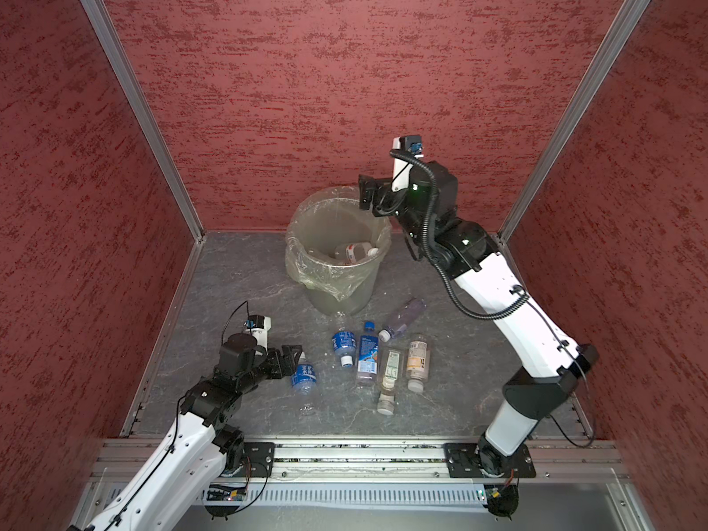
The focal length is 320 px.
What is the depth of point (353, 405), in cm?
84.8
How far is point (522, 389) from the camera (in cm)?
47.9
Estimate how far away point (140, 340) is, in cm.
92.9
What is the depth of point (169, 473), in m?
0.480
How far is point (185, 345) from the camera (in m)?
0.948
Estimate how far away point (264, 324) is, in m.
0.743
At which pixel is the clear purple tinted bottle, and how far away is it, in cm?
(415, 307), 101.5 cm
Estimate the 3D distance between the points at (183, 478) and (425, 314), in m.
0.743
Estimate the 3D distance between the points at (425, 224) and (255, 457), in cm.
67.6
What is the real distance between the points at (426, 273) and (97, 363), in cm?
97.3
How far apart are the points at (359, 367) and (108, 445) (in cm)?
64.4
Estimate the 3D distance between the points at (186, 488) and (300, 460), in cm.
28.6
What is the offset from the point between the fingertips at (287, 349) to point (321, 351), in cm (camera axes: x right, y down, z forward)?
8.1, 3.7, 12.0
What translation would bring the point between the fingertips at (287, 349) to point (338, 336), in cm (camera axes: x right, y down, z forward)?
13.0, -1.2, 8.4
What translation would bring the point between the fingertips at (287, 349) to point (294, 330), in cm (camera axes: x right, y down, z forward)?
-0.7, -1.3, 16.5
